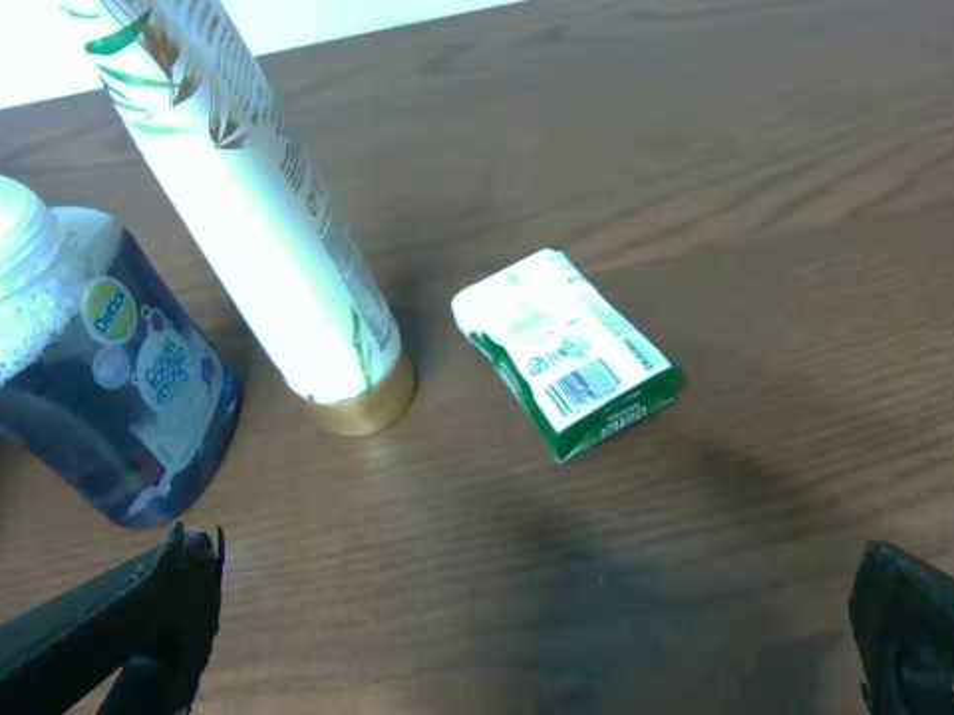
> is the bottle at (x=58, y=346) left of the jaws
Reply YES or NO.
YES
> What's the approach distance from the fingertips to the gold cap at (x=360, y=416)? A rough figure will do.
15 centimeters
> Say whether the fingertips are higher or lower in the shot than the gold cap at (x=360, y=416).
Lower
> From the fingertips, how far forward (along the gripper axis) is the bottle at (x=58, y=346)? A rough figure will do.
11 centimeters
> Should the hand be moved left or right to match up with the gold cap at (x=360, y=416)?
Left
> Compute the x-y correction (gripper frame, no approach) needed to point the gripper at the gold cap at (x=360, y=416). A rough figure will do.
Left by 7 centimeters, then down by 6 centimeters
